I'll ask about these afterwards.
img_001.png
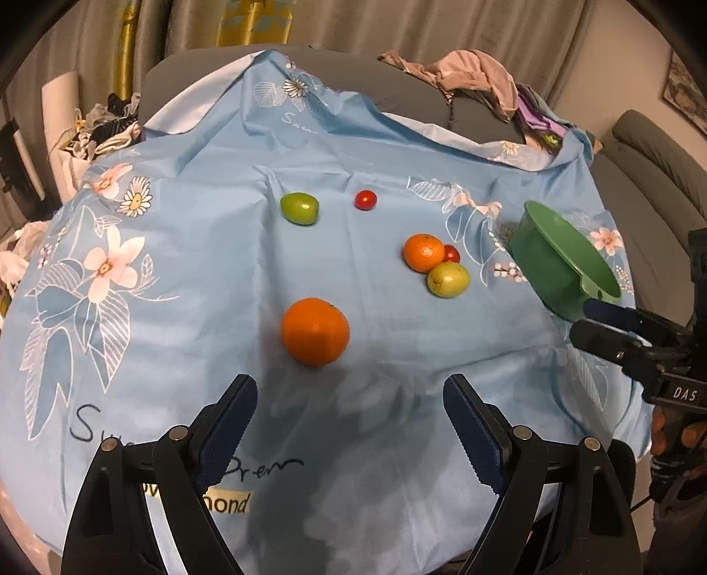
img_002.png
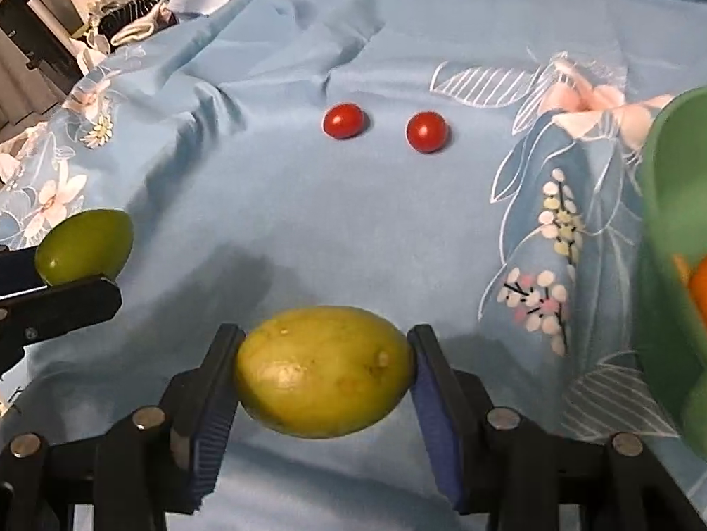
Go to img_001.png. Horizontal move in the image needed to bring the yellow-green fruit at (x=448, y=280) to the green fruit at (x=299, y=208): left.
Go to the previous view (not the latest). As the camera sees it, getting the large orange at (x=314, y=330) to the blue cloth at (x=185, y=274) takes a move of 12.1 cm to the left, 4.1 cm up and 4.1 cm forward.
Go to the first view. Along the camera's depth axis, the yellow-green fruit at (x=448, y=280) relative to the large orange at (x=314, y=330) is farther.
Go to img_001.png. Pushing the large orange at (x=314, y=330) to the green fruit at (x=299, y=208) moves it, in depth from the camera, farther
